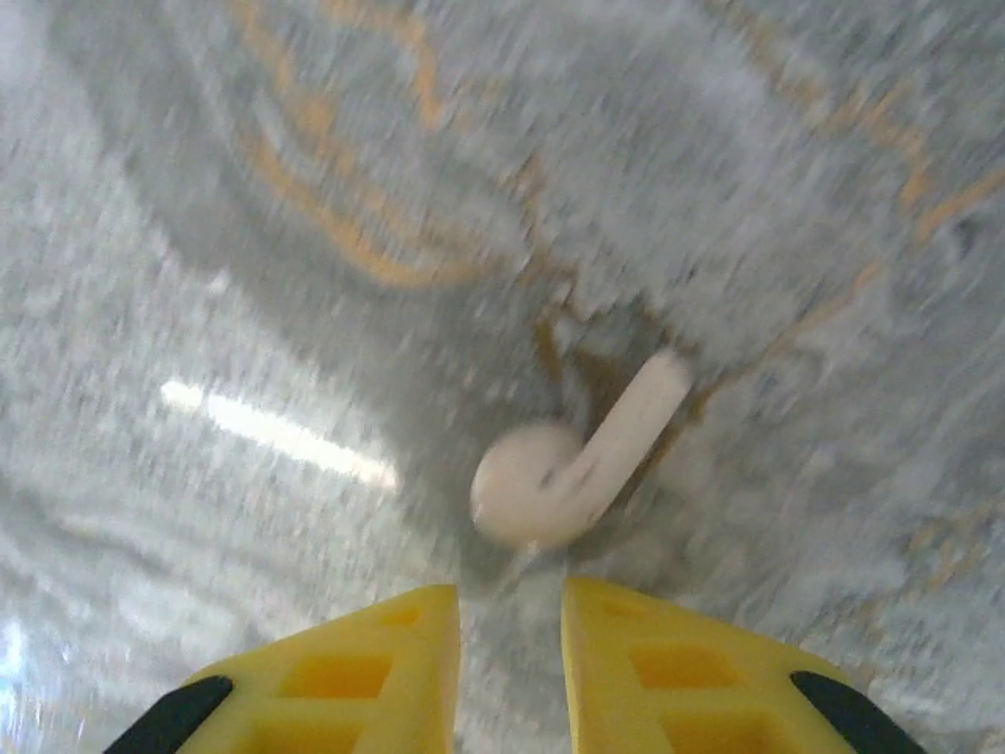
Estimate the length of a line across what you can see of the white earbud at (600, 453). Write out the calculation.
Actual span ≈ 3.0 cm
Edges: (475, 521), (670, 417)
Span in pixels = √((670 − 475)² + (521 − 417)²) = 221 px
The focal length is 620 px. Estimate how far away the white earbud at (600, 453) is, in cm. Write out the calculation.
Distance from the camera = focal length × actual span / span in pixels = 620 × 3.0 / 221 = 8.4 cm
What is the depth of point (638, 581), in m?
0.094
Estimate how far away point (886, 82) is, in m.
0.066
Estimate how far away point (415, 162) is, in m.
0.076
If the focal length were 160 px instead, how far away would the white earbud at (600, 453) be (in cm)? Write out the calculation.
Distance from the camera = focal length × actual span / span in pixels = 160 × 3.0 / 221 = 2.2 cm
